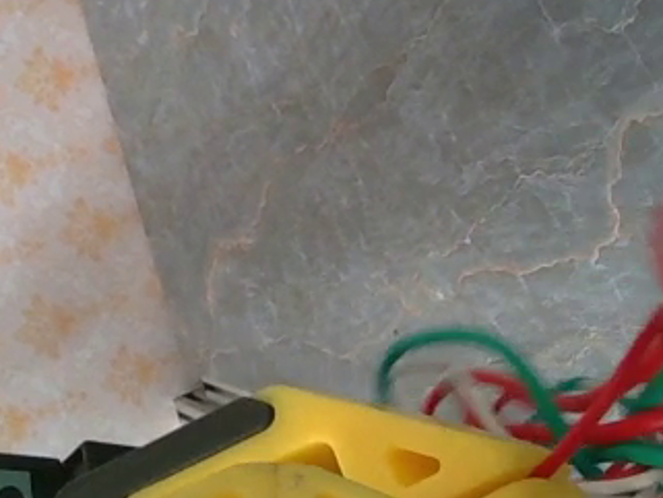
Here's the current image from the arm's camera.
Input: From where the camera is, is pixel (511, 275) the more distant one compared to pixel (153, 197)?
Options: Yes | No
Output: No
Input: Between pixel (511, 275) and pixel (535, 17), how far is it?
Options: 11.1 centimeters | 22.8 centimeters
Output: 11.1 centimeters
Input: Work out which of pixel (449, 298) and pixel (535, 17) is closer to the camera.
Options: pixel (535, 17) | pixel (449, 298)
Output: pixel (535, 17)
Input: depth of pixel (180, 377)
Options: 78.0 centimeters | 20.9 centimeters | 40.4 centimeters | 150.8 centimeters
Output: 78.0 centimeters
Input: How far is pixel (449, 298) away from pixel (81, 108)?
Options: 91.0 centimeters | 45.9 centimeters
Output: 45.9 centimeters
Input: Can you tell how far pixel (350, 315) is from the camera?
Options: 47.0 centimeters | 91.4 centimeters | 177.9 centimeters
Output: 47.0 centimeters
Input: From where this photo was taken, how far away is pixel (81, 108)?
Options: 72.0 centimeters | 27.8 centimeters | 44.7 centimeters | 17.3 centimeters
Output: 72.0 centimeters
Input: Measure how far pixel (350, 315) and pixel (153, 197) are from each other.
Options: 26.0 centimeters | 56.9 centimeters
Output: 26.0 centimeters
